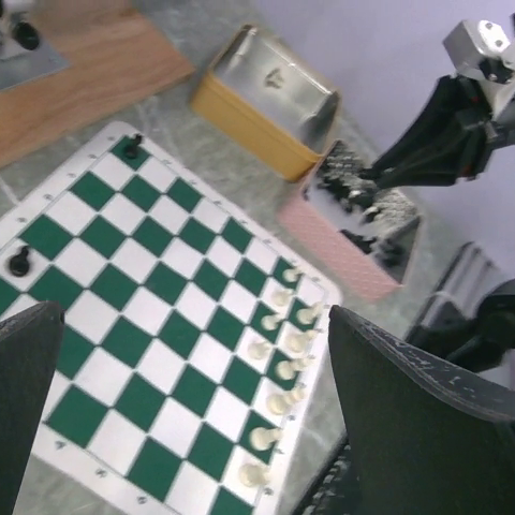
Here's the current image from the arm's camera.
Sliding the camera sideways to get the board @ [164, 270] out of the shot quickest, which way should it move, left or right?
1) right 2) left
Answer: 1
The black pawn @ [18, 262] gets reached by a sideways scan starting at the image centre if the scan goes which way, right or left?
1) right 2) left
Answer: 2
Sliding the black pawn straight sideways out of the frame, which way is the shorter trip, right or left?
1) right 2) left
Answer: 2
